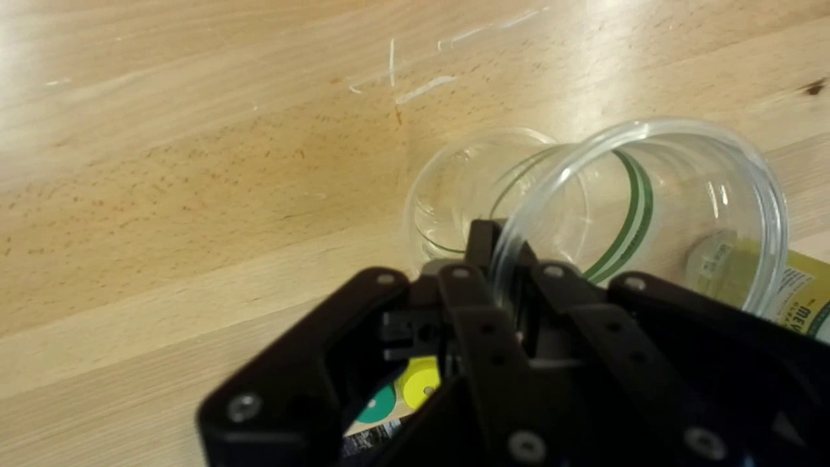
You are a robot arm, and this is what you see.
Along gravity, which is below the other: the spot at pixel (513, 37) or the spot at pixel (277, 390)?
the spot at pixel (513, 37)

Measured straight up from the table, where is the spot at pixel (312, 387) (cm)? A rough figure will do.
24 cm

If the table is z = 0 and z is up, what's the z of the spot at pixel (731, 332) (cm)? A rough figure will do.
23 cm

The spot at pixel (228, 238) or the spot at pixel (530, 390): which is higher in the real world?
the spot at pixel (530, 390)

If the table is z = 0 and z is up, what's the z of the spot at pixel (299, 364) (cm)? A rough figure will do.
23 cm

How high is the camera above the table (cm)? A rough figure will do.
31 cm

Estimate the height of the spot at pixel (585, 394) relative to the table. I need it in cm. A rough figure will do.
25 cm

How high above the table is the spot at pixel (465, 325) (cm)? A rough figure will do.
23 cm

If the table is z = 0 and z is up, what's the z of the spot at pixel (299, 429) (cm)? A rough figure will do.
25 cm

